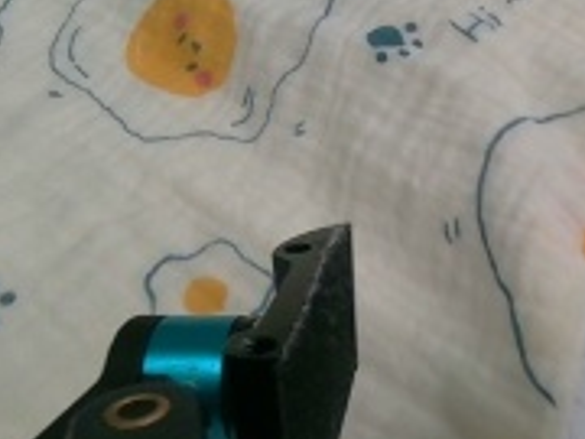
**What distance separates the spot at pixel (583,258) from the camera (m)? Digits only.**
0.140

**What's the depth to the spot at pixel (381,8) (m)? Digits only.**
0.184

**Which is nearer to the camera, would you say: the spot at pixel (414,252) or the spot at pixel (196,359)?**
spot at pixel (196,359)

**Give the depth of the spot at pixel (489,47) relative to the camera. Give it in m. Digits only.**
0.170

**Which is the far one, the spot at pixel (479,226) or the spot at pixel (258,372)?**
spot at pixel (479,226)

